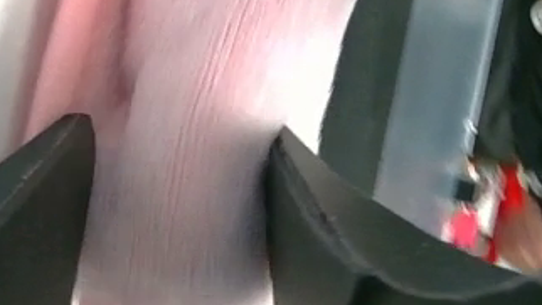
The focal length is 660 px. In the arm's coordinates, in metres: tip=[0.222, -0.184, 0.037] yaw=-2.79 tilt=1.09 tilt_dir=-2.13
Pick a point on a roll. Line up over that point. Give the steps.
Roll: at (199, 71)
Where the gripper would land: (172, 136)
Offset right in the image ≈ -0.002 m
Offset up in the image ≈ 0.017 m
Image right, in the arm's axes = (cos(yaw), sin(yaw)) = (cos(-2.79), sin(-2.79)) = (-0.939, -0.344)
Image up, in the arm's axes = (-sin(yaw), cos(yaw)) = (0.344, -0.939)
Move = offset right * image right + offset up * image up = -0.002 * (-0.939, -0.344) + 0.017 * (0.344, -0.939) = (0.008, -0.015) m
Goal = tip + move = (0.222, -0.184) + (0.008, -0.015) = (0.230, -0.199) m
Distance to move = sqrt(0.008^2 + (-0.015)^2) = 0.017 m
Lined up before the move (within 0.02 m)? 0.017 < 0.02, so yes
